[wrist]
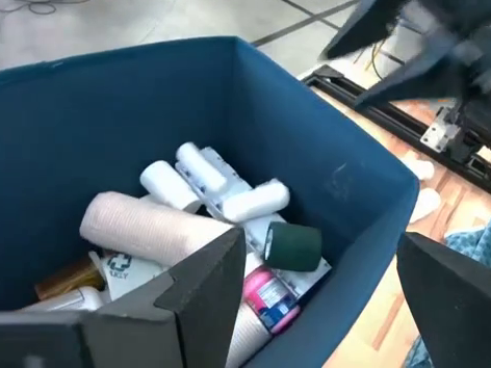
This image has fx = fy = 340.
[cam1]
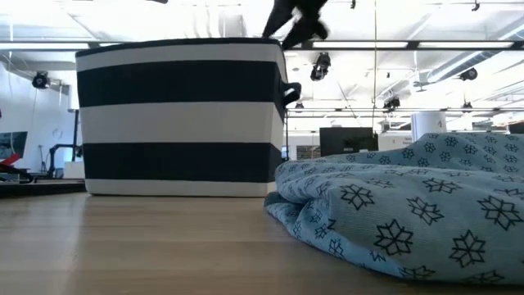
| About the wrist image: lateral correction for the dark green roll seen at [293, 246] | 0.8 cm left |
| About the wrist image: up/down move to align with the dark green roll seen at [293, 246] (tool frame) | 12.8 cm down |
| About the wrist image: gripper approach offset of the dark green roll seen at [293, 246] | 21.5 cm |
